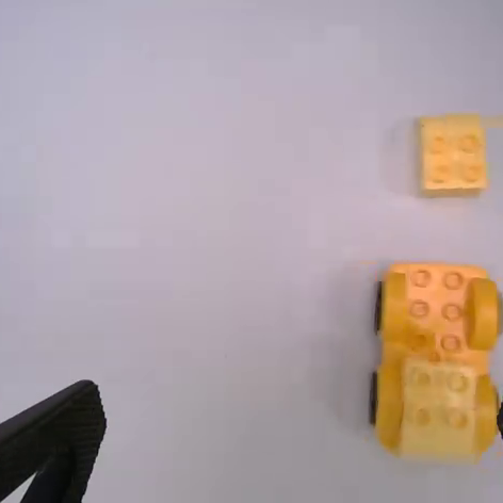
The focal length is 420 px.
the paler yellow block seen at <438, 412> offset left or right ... right by 6.2 centimeters
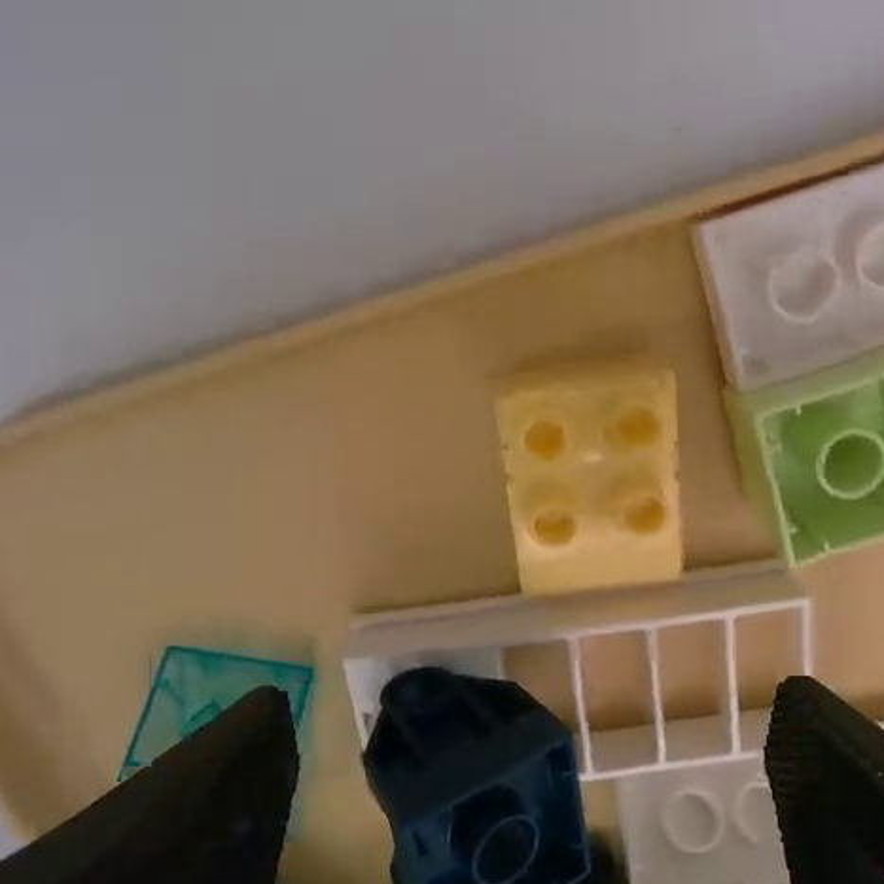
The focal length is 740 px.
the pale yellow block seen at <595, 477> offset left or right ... right by 1.1 centimeters
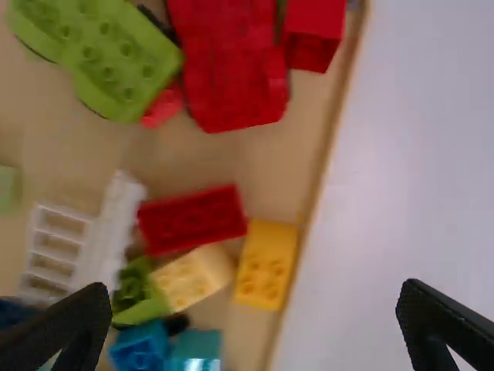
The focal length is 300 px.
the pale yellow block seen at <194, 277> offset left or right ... left by 3.9 centimeters
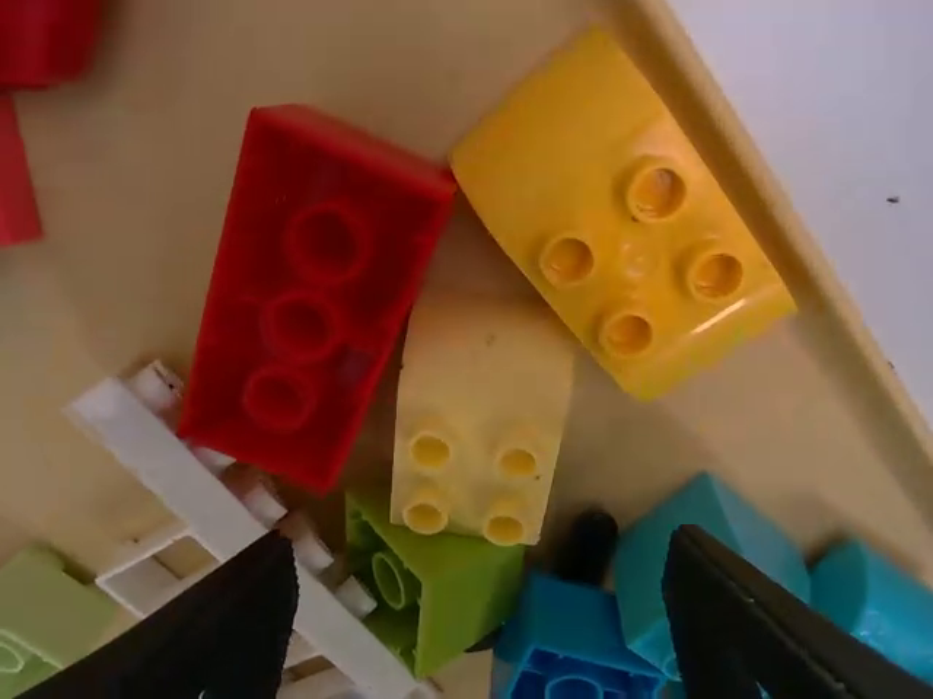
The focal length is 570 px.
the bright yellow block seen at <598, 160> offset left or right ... right by 1.8 centimeters
